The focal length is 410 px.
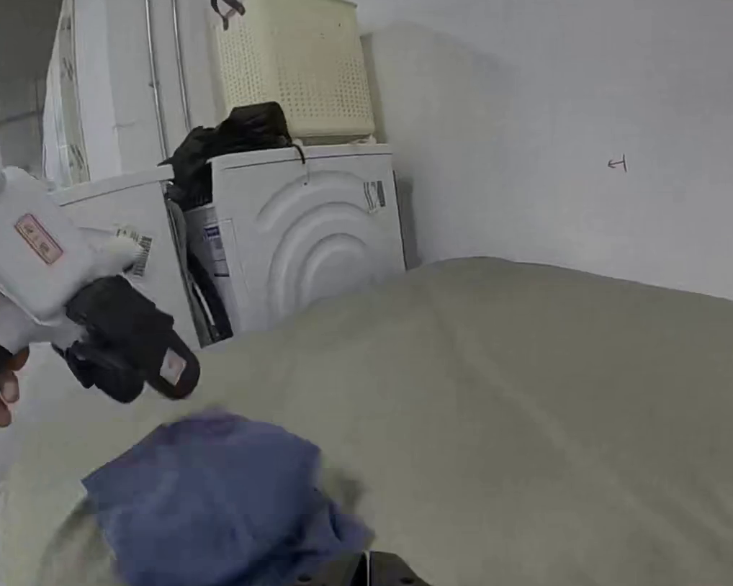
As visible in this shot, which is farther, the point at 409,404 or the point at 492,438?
the point at 409,404

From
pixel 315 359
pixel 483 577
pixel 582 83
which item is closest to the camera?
pixel 483 577

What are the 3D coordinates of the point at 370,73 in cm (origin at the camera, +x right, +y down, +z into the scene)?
(1.4, -73.6, 126.3)

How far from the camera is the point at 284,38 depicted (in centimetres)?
96.3

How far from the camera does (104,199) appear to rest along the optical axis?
0.625 m

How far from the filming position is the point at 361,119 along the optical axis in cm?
117.6

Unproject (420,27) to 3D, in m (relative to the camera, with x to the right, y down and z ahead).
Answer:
(0.159, -0.808, 1.082)

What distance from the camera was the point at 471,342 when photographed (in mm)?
531

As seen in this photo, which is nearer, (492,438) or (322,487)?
(322,487)

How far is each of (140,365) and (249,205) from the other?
2.125 feet

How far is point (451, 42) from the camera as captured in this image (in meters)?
1.034

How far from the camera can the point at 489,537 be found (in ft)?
0.709

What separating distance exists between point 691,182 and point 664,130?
0.417 feet

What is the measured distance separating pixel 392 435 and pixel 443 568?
0.154 meters

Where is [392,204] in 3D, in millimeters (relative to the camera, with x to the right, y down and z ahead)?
(72, -255, 1157)

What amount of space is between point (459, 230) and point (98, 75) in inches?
65.37

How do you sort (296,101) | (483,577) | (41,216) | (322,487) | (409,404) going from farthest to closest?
(296,101), (409,404), (322,487), (41,216), (483,577)

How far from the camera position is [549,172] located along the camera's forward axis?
0.953m

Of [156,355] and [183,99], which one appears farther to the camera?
[183,99]

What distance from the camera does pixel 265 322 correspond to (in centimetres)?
88.0

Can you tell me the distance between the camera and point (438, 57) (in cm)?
107.6

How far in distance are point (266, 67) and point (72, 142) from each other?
1.885 m

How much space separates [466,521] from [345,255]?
0.851 m
